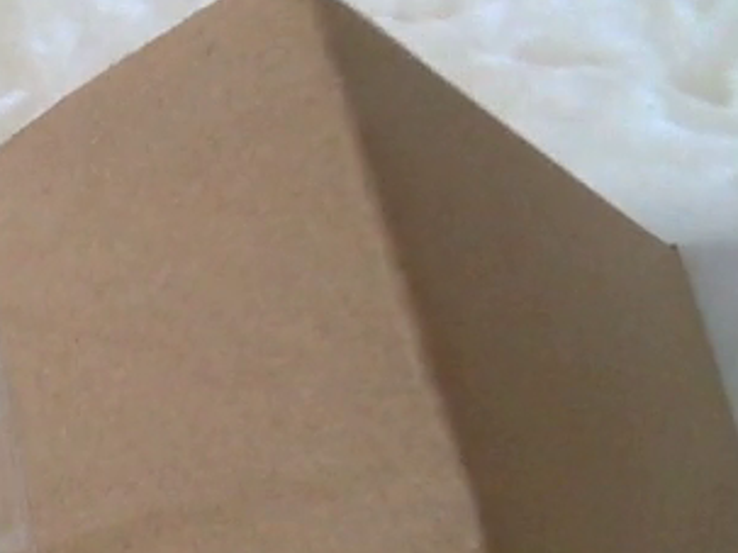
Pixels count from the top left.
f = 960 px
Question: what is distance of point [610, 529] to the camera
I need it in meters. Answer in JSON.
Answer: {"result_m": 0.102}

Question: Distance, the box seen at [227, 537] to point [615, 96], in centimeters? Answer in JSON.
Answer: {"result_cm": 18.6}

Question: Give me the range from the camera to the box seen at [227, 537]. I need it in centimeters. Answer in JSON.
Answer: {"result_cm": 7.9}

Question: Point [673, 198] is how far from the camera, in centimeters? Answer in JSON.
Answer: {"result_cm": 23.2}

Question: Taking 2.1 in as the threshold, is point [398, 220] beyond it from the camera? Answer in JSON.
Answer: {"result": true}

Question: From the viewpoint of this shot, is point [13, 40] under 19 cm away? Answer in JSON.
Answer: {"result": false}

